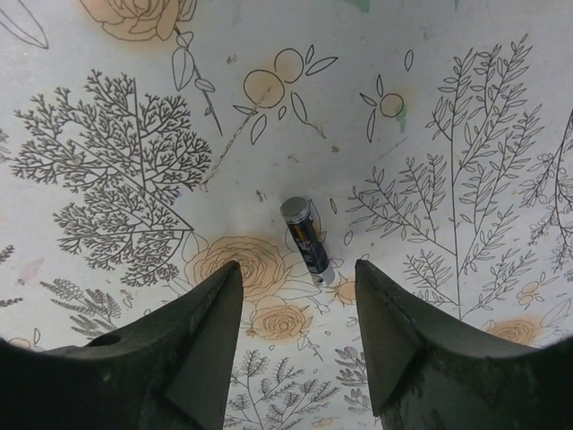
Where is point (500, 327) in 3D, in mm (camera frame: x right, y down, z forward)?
(124, 65, 218)

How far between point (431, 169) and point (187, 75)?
9.1 cm

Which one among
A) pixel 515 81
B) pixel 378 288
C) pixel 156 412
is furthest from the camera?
pixel 515 81

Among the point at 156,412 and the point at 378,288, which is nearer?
the point at 156,412

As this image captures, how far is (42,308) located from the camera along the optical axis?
16.1 centimetres

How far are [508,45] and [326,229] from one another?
88 mm

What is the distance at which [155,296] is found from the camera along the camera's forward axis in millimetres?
166

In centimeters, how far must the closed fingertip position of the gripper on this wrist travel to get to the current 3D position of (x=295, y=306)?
4.1

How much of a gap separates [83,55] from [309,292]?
12.4cm

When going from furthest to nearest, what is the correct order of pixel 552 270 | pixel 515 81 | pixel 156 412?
pixel 552 270 > pixel 515 81 > pixel 156 412

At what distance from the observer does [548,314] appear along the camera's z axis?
8.56 inches

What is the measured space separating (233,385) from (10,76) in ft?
0.586

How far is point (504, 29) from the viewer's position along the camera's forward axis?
11.5 cm

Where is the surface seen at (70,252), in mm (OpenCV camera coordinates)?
(-80, 14, 145)

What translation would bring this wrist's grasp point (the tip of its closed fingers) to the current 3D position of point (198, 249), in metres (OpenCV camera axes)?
(-0.039, -0.006, 0.004)

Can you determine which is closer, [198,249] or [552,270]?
[198,249]

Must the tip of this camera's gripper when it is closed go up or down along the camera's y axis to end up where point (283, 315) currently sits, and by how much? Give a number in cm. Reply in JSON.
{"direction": "down", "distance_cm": 2.8}

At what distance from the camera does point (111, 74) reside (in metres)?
0.110

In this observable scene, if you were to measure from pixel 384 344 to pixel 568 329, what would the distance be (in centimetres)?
20.9

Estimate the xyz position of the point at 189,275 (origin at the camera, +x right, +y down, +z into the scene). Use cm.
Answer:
(-4.0, 2.5, 16.1)

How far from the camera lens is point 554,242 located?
179 millimetres

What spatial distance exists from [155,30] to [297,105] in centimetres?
4.5

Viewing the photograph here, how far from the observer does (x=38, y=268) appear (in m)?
0.148

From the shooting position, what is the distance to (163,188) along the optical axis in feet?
0.440

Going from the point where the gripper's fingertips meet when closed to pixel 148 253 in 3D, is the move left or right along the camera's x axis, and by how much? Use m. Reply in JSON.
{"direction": "left", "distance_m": 0.058}

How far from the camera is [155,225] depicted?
143 millimetres
